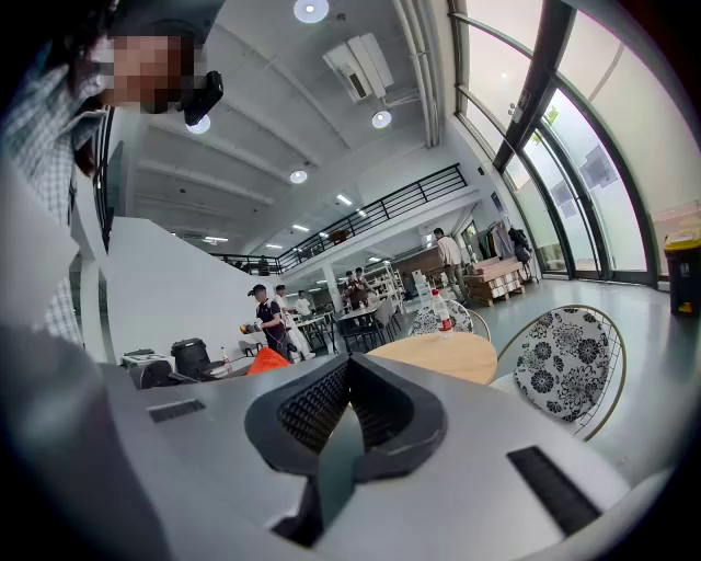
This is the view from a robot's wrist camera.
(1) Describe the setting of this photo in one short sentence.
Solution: It is a large, bright indoor space with a high ceiling, an upper railing and tall windows.
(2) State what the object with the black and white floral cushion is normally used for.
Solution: sitting on
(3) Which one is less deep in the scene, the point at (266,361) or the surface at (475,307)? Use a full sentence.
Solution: For the point at (266,361) versus the surface at (475,307), closer to the camera is the point at (266,361).
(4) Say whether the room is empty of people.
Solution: No, there are several people in the room.
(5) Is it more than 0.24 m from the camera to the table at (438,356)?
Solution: yes
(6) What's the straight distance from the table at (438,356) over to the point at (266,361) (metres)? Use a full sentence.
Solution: A string stretched from the table at (438,356) to the point at (266,361) would measure 0.6 m.
